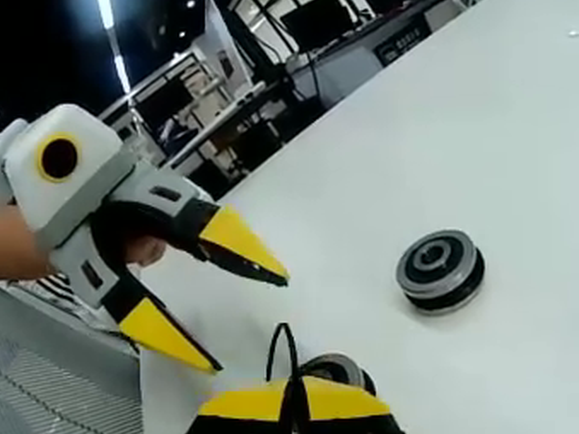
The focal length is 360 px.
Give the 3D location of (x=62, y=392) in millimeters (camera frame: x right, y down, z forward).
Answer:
(-178, 139, 221)

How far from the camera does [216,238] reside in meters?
0.17

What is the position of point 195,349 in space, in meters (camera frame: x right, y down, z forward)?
(-0.039, 0.055, 0.140)

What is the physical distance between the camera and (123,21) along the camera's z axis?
3.40 metres

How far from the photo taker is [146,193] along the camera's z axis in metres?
0.20

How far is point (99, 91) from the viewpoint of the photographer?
437.3cm

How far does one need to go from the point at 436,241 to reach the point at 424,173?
117 mm

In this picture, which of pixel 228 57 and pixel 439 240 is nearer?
pixel 439 240

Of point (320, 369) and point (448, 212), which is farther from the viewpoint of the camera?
point (448, 212)

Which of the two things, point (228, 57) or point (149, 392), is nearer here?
point (149, 392)

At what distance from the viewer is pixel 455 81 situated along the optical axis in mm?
397

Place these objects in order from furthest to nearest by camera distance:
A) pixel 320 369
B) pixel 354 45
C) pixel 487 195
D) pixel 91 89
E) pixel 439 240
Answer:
pixel 91 89 > pixel 354 45 > pixel 487 195 > pixel 439 240 > pixel 320 369

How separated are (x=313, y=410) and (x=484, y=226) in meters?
0.15

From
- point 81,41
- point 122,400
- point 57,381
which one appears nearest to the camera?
point 57,381

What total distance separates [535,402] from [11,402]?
11.85 inches

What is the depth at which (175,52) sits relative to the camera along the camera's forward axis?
180.82 inches

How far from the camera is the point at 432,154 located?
285 mm

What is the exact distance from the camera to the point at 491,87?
0.31 m

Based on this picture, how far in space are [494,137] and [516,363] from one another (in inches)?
7.52

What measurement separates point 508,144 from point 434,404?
0.630ft

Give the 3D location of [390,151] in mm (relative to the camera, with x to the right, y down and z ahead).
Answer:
(100, -65, 347)

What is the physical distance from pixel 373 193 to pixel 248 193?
0.924ft

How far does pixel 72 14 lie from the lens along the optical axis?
2.70 meters
